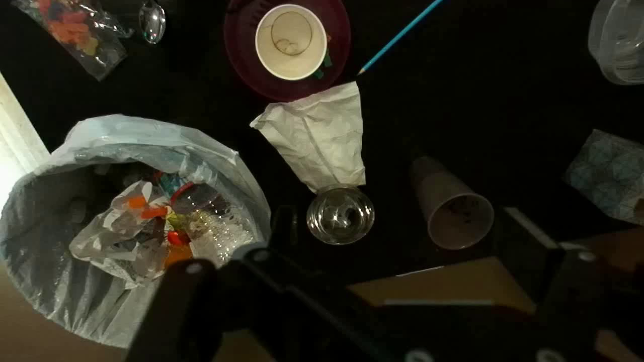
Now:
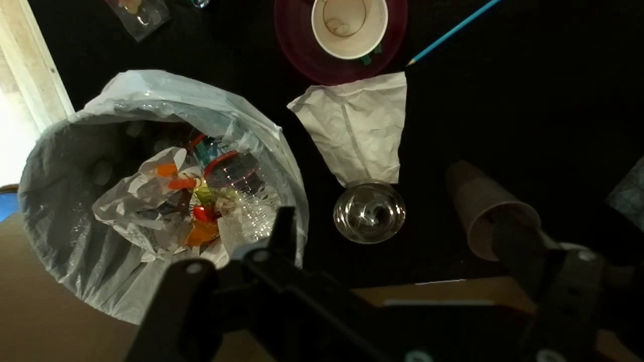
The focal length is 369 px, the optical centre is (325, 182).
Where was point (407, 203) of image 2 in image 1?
[374, 203]
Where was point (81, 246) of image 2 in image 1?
[64, 282]
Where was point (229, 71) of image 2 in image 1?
[190, 98]
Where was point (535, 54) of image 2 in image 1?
[476, 51]
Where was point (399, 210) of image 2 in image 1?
[368, 211]
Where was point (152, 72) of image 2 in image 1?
[109, 117]
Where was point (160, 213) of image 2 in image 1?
[137, 241]
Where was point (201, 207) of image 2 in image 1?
[175, 232]
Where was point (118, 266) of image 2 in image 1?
[103, 297]
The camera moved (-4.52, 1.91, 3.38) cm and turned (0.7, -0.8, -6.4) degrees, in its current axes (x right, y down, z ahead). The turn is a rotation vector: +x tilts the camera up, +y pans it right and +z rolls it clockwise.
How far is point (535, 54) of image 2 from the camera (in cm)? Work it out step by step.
Match in image 1: (476, 51)
Lens distortion: small
With the camera's turn undone = (476, 51) rotated by (-0.7, 0.8, 6.4) degrees = (495, 73)
Shift in x = 495 − 535 = -40 px
Pixels from centre = 495 − 325 = 170 px
Depth = (focal length × move right − pixels from centre × move ahead) / shift = (369 × (-4.52) − 170 × 3.38) / (-40) = (-1667.88 − 574.6) / (-40) = -2242.48 / (-40) = 56.1 cm
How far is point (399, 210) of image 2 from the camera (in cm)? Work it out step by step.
Match in image 1: (368, 211)
Lens distortion: small
With the camera's turn undone = (368, 211) rotated by (-0.7, 0.8, 6.4) degrees = (370, 220)
Shift in x = 370 − 399 = -29 px
Pixels from centre = 370 − 325 = 45 px
Depth = (focal length × move right − pixels from centre × move ahead) / shift = (369 × (-4.52) − 45 × 3.38) / (-29) = (-1667.88 − 152.1) / (-29) = -1819.98 / (-29) = 62.8 cm
